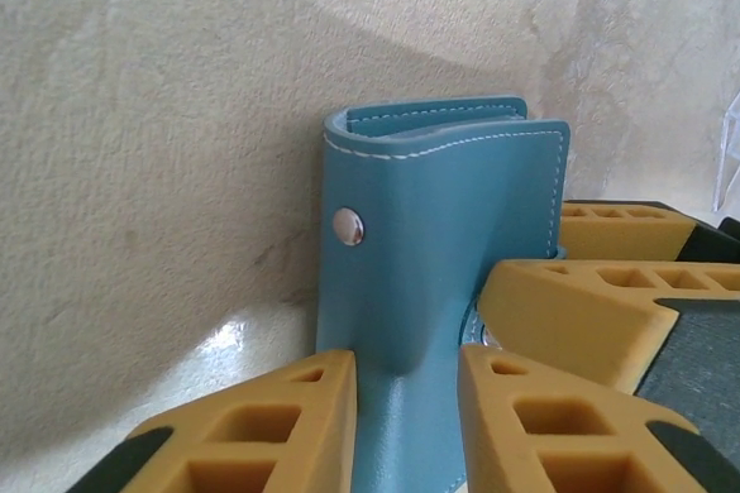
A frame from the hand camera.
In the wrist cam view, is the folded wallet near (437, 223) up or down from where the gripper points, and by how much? up: 1 in
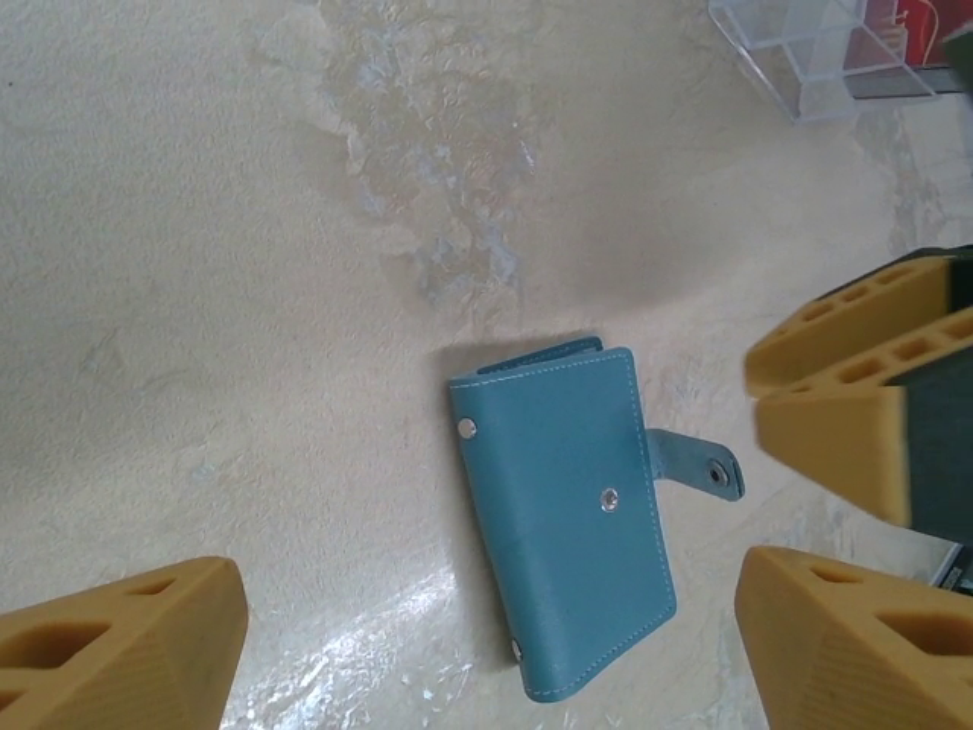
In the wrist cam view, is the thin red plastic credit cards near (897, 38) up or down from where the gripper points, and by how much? up: 3 in
